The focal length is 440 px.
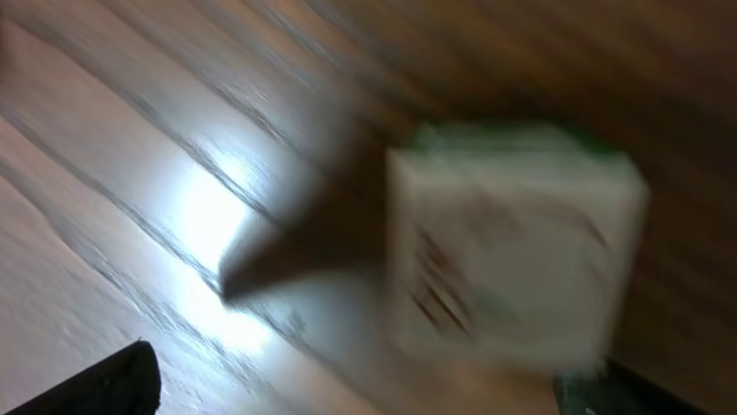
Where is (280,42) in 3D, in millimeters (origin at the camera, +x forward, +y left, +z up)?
(85, 17, 32)

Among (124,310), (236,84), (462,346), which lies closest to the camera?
(462,346)

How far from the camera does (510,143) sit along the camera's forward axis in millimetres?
84

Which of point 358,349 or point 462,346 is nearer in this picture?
point 462,346

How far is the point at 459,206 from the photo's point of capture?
0.059 metres

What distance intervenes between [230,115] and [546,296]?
0.069 m

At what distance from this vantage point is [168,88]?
9.1 centimetres

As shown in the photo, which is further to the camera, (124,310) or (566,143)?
(124,310)

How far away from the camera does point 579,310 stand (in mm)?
62

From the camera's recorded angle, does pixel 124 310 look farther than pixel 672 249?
Yes

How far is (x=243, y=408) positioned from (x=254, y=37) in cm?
9.5

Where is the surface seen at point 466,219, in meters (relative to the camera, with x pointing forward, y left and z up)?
(0.060, -0.013, -0.002)

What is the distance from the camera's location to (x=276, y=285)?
4.05 inches

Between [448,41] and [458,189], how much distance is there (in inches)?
1.38

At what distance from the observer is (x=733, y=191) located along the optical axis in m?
0.081

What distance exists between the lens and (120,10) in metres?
0.088

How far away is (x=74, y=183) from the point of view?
103mm

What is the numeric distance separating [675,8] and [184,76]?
9.0 centimetres

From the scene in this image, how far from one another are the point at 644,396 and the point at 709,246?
34 mm

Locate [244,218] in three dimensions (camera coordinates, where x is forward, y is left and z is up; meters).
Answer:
(0.098, 0.028, -0.002)

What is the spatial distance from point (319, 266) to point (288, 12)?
53 millimetres

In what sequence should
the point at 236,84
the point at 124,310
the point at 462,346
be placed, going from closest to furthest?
1. the point at 462,346
2. the point at 236,84
3. the point at 124,310

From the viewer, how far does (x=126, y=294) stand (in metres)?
0.112
